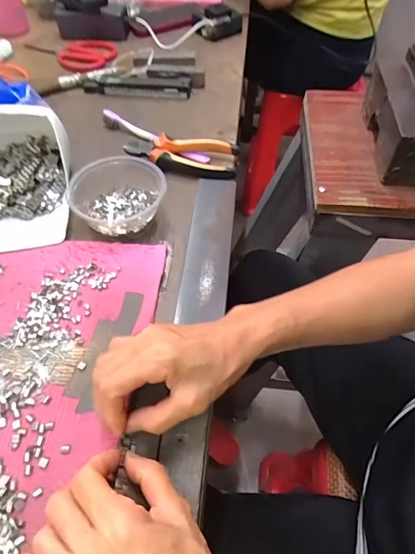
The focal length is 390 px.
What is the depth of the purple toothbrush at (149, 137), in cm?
55.8
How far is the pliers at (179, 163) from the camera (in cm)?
52.8
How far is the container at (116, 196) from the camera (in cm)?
46.0
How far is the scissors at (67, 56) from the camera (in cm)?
71.6
